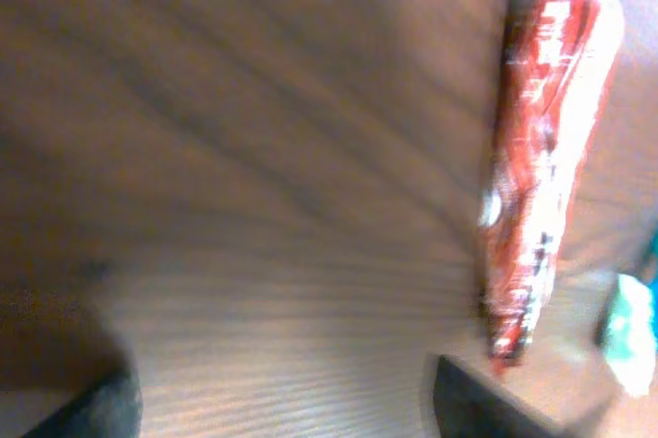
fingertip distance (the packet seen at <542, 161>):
6in
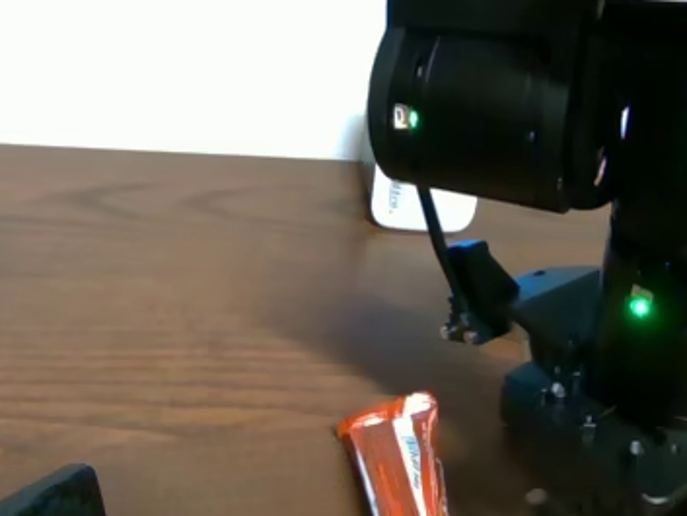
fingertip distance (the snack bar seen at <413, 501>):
8in
